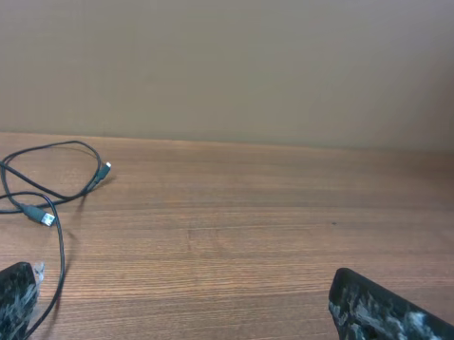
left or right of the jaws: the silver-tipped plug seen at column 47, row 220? Left, that's it.
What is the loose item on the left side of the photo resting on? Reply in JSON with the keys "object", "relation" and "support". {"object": "dark cable", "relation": "on", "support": "brown wood-grain surface"}
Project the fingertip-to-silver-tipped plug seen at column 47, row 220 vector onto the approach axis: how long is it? Close to 0.235 m.
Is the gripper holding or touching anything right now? The gripper's fingers are spread wide apart and there is nothing held between them.
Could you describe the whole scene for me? A brown wood-grain surface stretches across the view, with a plain, pale wall-like surface behind it. A dark cable with metal-tipped connectors lies loosely looped on the left. Two dark, mottled gripper fingers poke in at the bottom corners, and the rest of the surface is mostly bare.
